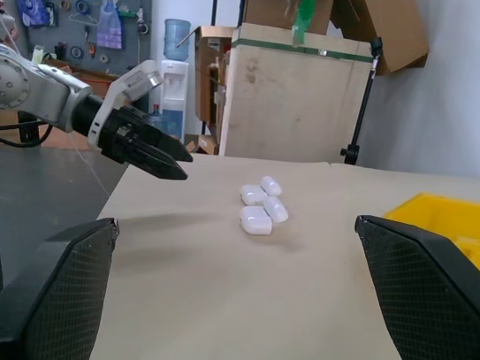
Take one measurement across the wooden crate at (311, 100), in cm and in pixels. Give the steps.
Real span ≈ 39.3 cm
Edge pixels: (226, 88), (360, 107)
Span in the image = √((360 - 226)² + (107 - 88)²) = 135 px
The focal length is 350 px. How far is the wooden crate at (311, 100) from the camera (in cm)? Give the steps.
Distance = focal length · real span / span in the image = 350 · 39.3 / 135 = 101.9 cm
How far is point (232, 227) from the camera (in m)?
0.43
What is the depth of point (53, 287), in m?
0.06
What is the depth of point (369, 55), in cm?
94.2
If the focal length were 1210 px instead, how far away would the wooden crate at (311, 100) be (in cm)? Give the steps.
Distance = focal length · real span / span in the image = 1210 · 39.3 / 135 = 352.2 cm
